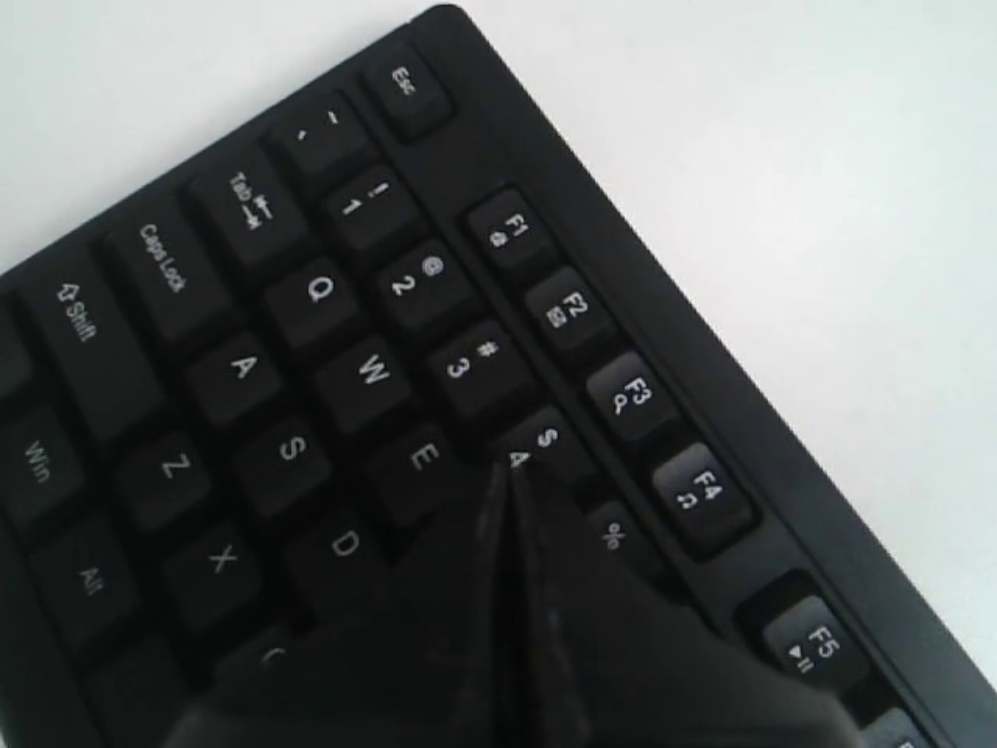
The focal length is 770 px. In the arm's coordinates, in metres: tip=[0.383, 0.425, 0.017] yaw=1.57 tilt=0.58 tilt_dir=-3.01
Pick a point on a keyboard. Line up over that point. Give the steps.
Keyboard: pixel (385, 292)
Spot straight below the gripper: (509, 556)
Gap right in the picture ~ -0.023 m
Gap up in the picture ~ 0.045 m
Picture right, in the arm's axes = (cos(yaw), sin(yaw)) = (cos(1.57), sin(1.57)) = (0.001, 1.000)
Picture up, in the arm's axes = (-sin(yaw), cos(yaw)) = (-1.000, 0.001)
Move = gap right * picture right + gap up * picture up = -0.023 * (0.001, 1.000) + 0.045 * (-1.000, 0.001) = (-0.045, -0.023) m
Goal = tip + move = (0.383, 0.425) + (-0.045, -0.023) = (0.338, 0.402) m
Distance to move = sqrt((-0.045)**2 + (-0.023)**2) = 0.051 m
Lined up before moving (within 0.02 m)? 0.051 >= 0.02, so no
